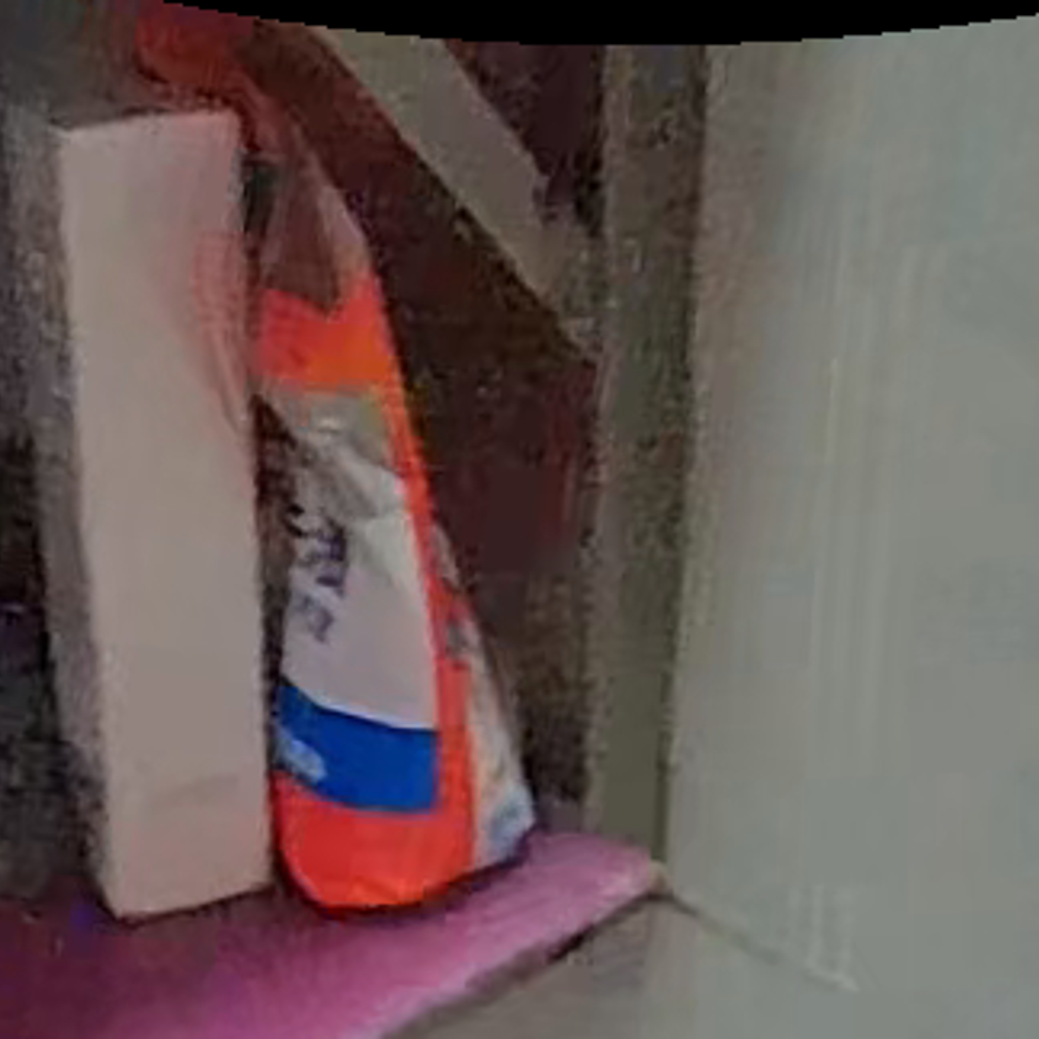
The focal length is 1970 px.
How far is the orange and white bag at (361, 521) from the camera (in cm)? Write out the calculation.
Opposite edges: (260, 95), (457, 883)
Physical span ≈ 18.5 cm
Span in pixels = √((457 − 260)² + (883 − 95)²) = 812 px
Distance = focal length × physical span / span in pixels = 1970 × 18.5 / 812 = 44.9 cm
